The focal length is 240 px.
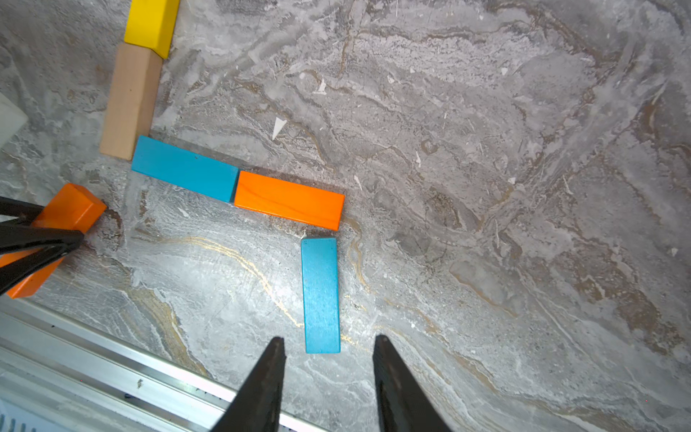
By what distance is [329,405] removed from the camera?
0.213 m

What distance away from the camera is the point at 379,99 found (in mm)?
211

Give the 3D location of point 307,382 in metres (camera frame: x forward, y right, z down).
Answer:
(0.213, -0.021, 0.140)

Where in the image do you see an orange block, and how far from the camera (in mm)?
(290, 204), 195 mm

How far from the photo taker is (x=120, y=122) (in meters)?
0.213

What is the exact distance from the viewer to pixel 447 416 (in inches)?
7.86

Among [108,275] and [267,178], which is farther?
[108,275]

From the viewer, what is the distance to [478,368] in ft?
0.639

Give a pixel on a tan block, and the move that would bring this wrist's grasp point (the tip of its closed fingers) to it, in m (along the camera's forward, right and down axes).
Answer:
(129, 100), offset (0.115, -0.177, -0.142)

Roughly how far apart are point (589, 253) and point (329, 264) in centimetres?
20.6

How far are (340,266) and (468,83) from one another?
0.598ft

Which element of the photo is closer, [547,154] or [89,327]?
[547,154]

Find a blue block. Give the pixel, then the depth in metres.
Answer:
[185,174], 0.203 metres

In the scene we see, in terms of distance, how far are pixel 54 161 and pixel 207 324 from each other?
0.210 metres

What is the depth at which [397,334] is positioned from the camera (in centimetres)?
20.2

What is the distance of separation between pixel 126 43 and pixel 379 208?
253mm

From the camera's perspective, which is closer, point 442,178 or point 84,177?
point 442,178

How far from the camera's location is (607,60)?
0.196 m

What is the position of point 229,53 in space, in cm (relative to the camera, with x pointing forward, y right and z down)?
(21.4, -9.0, -13.2)

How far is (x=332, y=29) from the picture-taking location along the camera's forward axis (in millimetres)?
208

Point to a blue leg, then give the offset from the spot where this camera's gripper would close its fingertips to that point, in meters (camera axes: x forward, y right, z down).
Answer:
(321, 295), offset (0.097, -0.008, 0.011)
